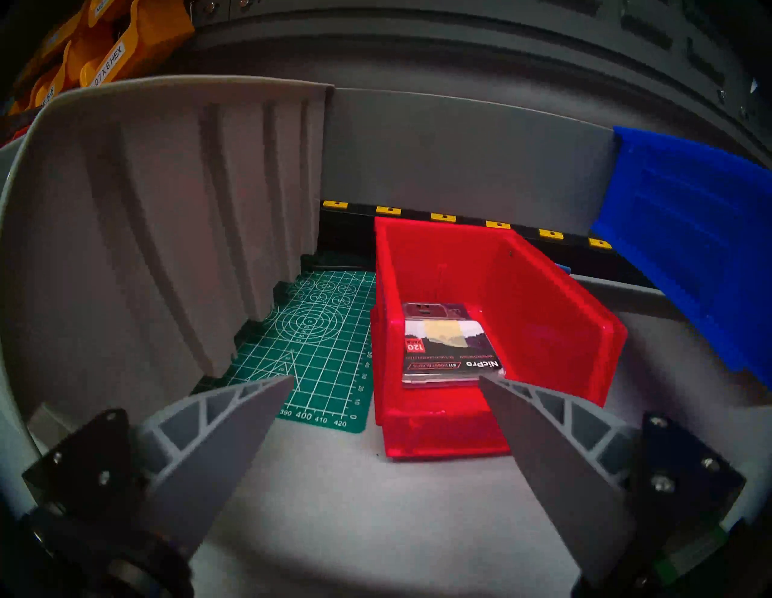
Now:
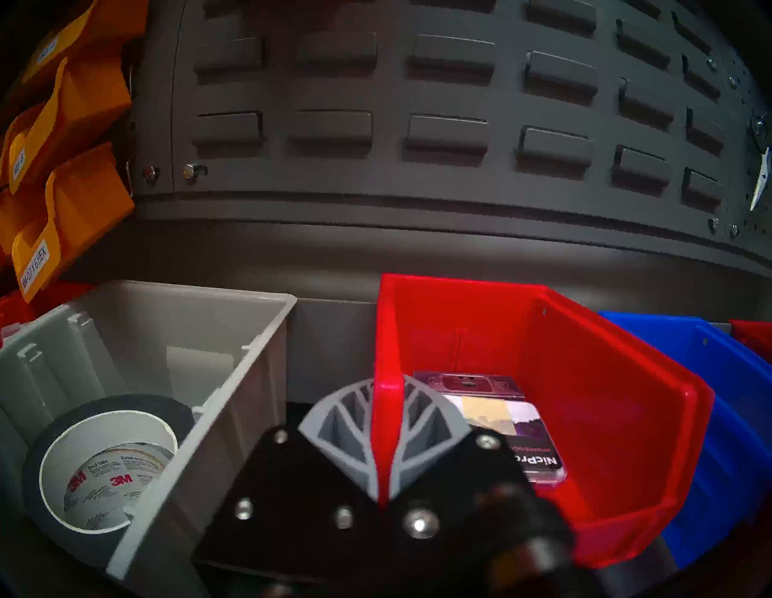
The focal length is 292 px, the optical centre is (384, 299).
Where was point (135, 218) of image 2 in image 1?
[194, 45]
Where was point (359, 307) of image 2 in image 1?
[385, 93]
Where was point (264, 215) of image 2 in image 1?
[305, 30]
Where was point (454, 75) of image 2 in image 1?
out of view
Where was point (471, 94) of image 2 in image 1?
out of view
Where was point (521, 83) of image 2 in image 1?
out of view
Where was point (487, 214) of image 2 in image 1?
[509, 31]
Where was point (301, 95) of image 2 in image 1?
out of view
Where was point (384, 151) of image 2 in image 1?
out of view
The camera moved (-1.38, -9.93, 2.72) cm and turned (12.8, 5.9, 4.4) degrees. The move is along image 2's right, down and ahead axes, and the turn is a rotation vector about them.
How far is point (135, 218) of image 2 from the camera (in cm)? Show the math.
Same point in image 1: (194, 45)
Lens distortion: too large to triangulate
Depth ≈ 20.1 cm
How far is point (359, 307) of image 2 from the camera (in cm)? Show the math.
Same point in image 1: (385, 93)
Lens distortion: too large to triangulate
Depth ≈ 18.2 cm
